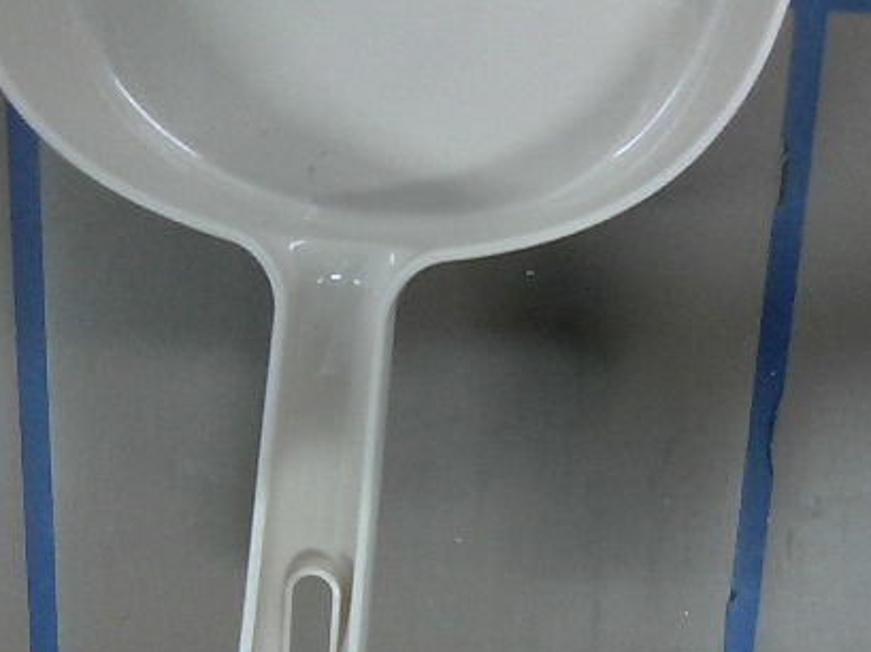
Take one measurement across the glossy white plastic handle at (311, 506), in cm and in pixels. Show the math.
True span ≈ 2.9 cm
Opposite edges: (257, 503), (376, 511)
Apparent span = √((376 − 257)² + (511 − 503)²) = 119 px
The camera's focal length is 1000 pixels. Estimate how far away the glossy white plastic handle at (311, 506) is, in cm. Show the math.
Depth = focal length × true span / apparent span = 1000 × 2.9 / 119 = 24.4 cm
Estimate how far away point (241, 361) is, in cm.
32.2
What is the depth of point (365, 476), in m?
0.25
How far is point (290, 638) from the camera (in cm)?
26.3
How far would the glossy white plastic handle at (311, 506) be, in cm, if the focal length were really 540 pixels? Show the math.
Depth = focal length × true span / apparent span = 540 × 2.9 / 119 = 13.2 cm
